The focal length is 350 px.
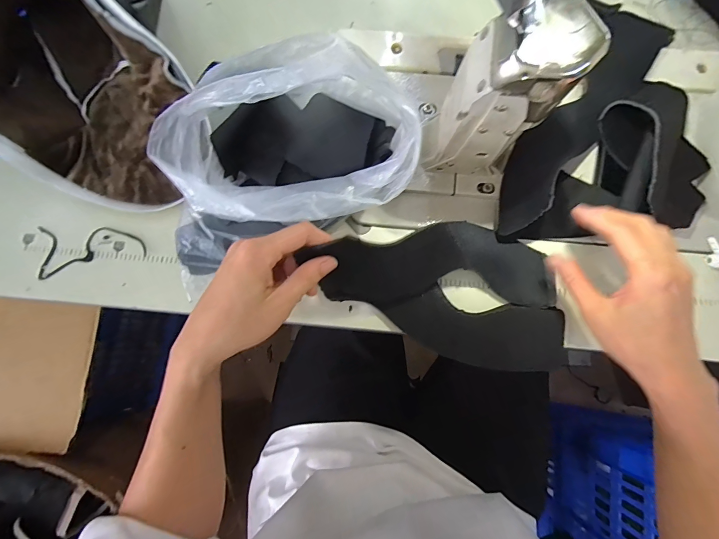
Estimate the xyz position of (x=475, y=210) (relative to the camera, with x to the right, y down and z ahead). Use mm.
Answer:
(125, -64, 379)

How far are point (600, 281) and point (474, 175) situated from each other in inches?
6.81

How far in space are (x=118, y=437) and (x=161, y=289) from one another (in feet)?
1.114

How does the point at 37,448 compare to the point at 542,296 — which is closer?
the point at 542,296

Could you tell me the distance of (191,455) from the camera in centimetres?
28.6

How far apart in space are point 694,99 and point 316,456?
61.8 cm

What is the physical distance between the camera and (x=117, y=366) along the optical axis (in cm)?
59.3

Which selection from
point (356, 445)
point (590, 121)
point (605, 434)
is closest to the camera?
point (590, 121)

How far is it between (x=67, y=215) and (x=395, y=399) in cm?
45.1

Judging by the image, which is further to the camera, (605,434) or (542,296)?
(605,434)

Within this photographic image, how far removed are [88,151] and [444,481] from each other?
1.806 ft

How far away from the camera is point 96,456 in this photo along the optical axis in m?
0.502

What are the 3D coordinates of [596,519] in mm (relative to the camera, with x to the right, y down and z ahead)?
(386, 407, 570)

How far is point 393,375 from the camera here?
500 millimetres

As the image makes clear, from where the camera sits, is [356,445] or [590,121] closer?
[590,121]

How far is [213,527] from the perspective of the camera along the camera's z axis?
1.047ft

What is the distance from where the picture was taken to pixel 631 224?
0.291 m

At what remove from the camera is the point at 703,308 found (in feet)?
1.200

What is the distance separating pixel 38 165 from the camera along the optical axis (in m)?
0.356

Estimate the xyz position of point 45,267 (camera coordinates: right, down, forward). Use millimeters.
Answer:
(-331, -2, 371)

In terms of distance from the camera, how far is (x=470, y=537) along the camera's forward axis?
1.063 feet

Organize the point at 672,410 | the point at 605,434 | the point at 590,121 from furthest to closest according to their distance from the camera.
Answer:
1. the point at 605,434
2. the point at 590,121
3. the point at 672,410

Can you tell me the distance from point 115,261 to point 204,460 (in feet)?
0.736
